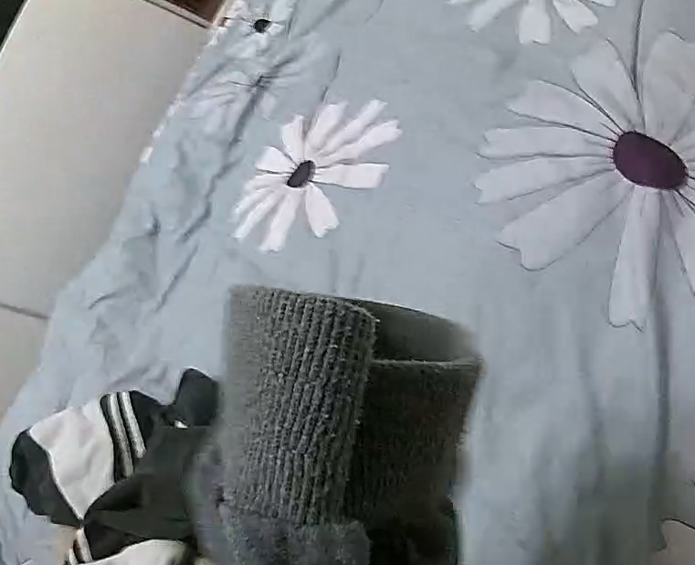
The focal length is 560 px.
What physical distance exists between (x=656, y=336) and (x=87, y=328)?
81.3 cm

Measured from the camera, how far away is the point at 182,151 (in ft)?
2.70

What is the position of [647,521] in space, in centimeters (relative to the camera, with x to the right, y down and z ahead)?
(14.4, 10.3, 21.9)

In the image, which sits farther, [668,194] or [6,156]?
[6,156]

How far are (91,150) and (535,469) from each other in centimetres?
170.0

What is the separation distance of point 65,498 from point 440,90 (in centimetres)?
59.6

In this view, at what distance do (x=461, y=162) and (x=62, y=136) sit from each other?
1.54 meters

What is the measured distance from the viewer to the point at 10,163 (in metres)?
1.48

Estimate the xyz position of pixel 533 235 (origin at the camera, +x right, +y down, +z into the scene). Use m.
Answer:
(0.112, -0.032, 0.327)

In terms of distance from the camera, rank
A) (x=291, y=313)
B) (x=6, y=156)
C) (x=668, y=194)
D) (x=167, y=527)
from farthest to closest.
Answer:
(x=6, y=156) > (x=167, y=527) > (x=668, y=194) > (x=291, y=313)

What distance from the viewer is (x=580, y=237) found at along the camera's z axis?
302mm

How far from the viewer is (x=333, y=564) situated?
8.4cm

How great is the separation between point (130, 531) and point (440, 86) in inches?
19.37

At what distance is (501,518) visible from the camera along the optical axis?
0.28 meters

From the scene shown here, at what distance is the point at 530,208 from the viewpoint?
1.096 ft

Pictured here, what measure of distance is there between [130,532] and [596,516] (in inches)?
16.91

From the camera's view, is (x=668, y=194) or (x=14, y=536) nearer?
(x=668, y=194)

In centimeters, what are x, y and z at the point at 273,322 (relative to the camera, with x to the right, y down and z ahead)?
(-1.2, 0.6, 9.2)

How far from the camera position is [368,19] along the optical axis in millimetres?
571

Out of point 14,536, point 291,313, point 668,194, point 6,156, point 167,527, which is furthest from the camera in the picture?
point 6,156

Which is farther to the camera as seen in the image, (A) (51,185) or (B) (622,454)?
(A) (51,185)

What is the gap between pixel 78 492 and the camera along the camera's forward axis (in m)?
0.56

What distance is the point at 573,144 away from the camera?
1.061 feet
